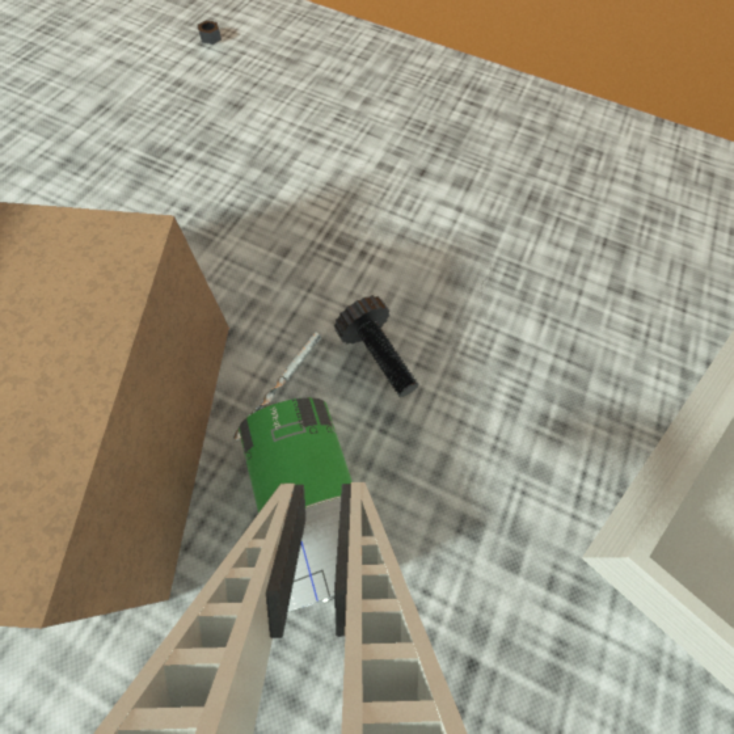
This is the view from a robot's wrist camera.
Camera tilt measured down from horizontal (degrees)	65
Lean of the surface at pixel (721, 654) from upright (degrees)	0
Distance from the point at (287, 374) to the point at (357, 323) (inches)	1.4
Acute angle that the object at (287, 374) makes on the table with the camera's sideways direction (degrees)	57
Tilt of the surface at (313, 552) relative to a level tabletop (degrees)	6
